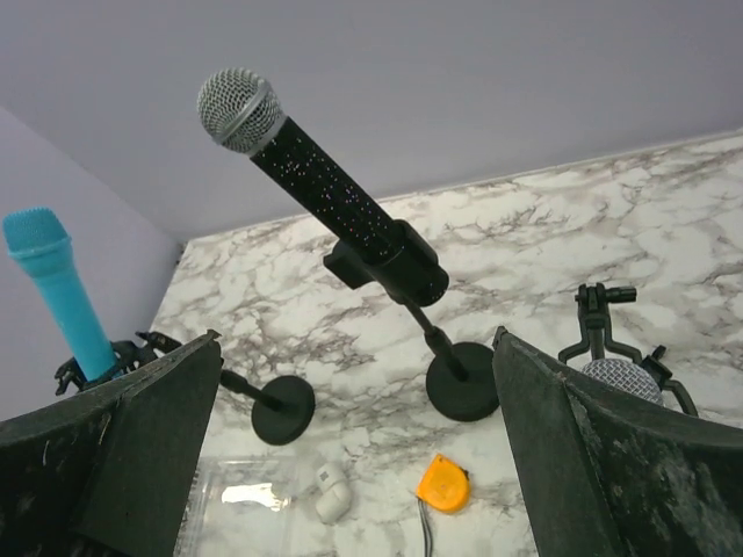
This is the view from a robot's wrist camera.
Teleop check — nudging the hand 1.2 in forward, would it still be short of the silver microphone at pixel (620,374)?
Yes.
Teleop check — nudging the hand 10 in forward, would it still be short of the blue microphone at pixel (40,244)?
No.
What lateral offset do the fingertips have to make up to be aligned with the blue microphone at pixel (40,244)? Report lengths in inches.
11.3 in left.
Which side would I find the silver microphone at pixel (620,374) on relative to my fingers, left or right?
Right.
